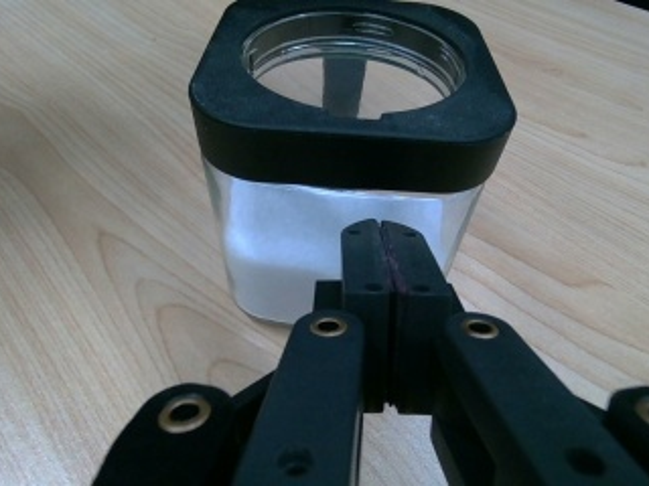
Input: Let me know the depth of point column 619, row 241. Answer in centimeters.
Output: approx. 18.3 cm
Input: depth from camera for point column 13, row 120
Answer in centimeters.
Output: approx. 22.4 cm
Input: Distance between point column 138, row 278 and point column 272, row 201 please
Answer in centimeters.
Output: approx. 8.2 cm
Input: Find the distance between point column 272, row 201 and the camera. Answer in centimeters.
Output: approx. 10.5 cm
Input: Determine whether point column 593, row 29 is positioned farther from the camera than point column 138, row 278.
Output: yes
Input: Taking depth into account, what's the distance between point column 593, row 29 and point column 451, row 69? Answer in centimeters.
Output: approx. 30.8 cm
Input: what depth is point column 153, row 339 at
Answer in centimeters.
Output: approx. 14.6 cm
